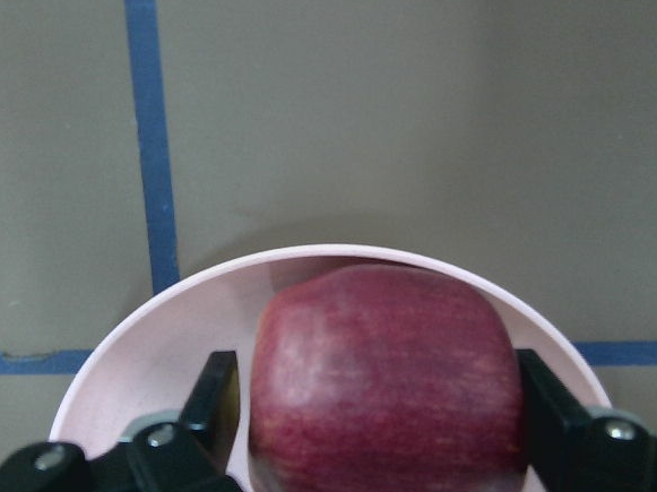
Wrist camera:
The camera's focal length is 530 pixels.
Given the point at <409, 452> and the point at <380, 103>, the farther one from the lens is the point at <380, 103>.
The camera sees the point at <554, 225> at a depth of 7.2 inches.
The 3D distance between the point at <389, 420> and the point at <380, 103> comes to 4.1 inches.
The point at <434, 345> lies at a distance from the point at <409, 110> of about 3.4 inches.
From where the picture was taken, the point at <389, 420> is about 4.4 inches away.
The depth of the point at <409, 110> minus the depth of the point at <434, 345> comes out to 2.1 inches.
The distance separating the point at <554, 225> and the point at <409, 452> is roughly 4.2 inches.
The point at <617, 292> sits 7.4 inches from the camera.
